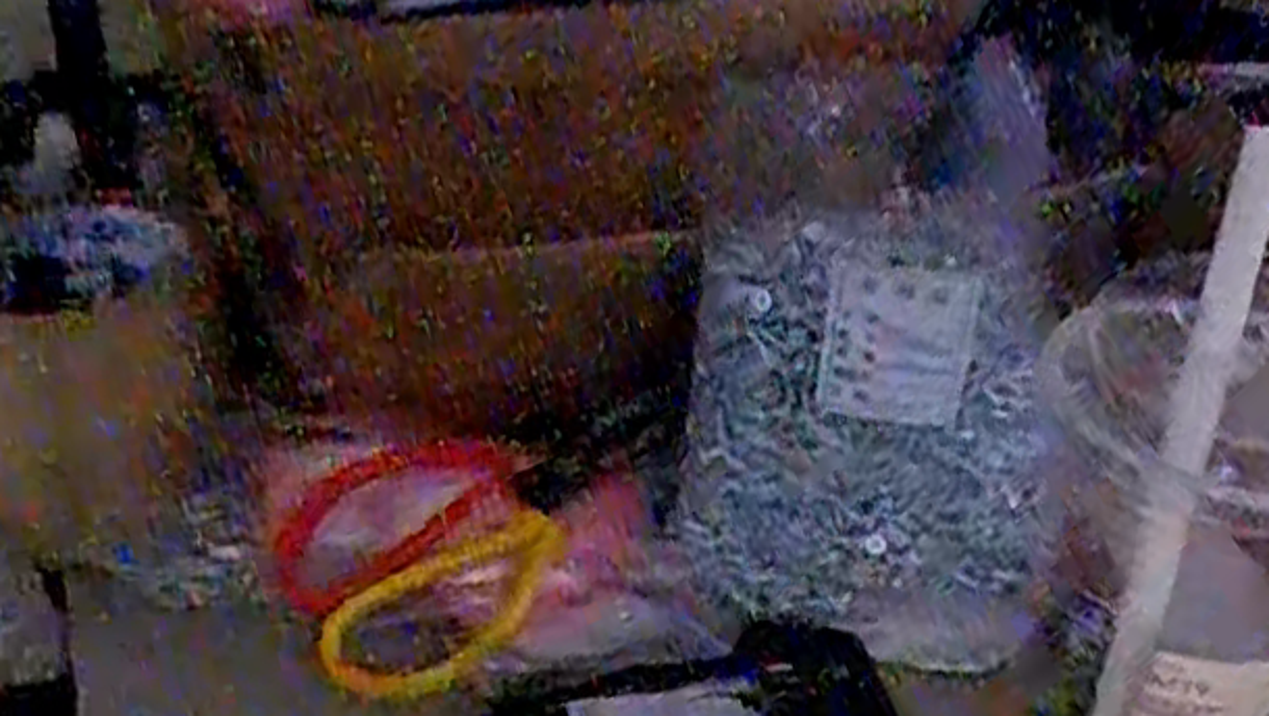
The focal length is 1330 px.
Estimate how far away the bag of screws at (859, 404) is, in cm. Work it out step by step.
Opposite edges: (933, 195), (933, 670)
True size ≈ 15.4 cm
Apparent size = 670 − 195 = 475 px
Depth = focal length × true size / apparent size = 1330 × 15.4 / 475 = 43.1 cm
